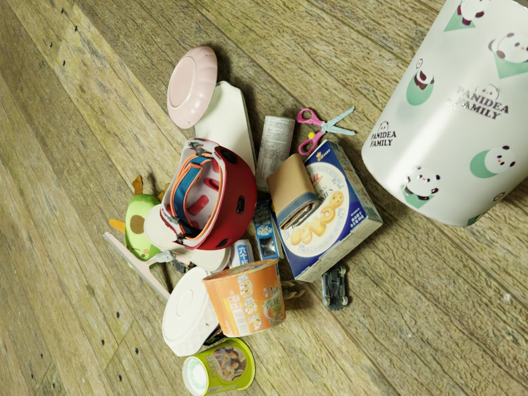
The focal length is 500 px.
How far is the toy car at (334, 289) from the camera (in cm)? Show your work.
Edge pixels: (336, 263), (340, 310)
Real size ≈ 8.3 cm
Apparent size = √((340 − 336)² + (310 − 263)²) = 47 px
Distance = focal length × real size / apparent size = 500 × 8.3 / 47 = 88.3 cm
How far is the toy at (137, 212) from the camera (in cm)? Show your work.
Edge pixels: (139, 175), (139, 259)
Real size ≈ 21.0 cm
Apparent size = 259 − 175 = 84 px
Distance = focal length × real size / apparent size = 500 × 21.0 / 84 = 125.0 cm
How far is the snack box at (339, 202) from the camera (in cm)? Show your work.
Edge pixels: (328, 141), (304, 281)
Real size ≈ 25.0 cm
Apparent size = √((328 − 304)² + (281 − 141)²) = 142 px
Distance = focal length × real size / apparent size = 500 × 25.0 / 142 = 88.0 cm
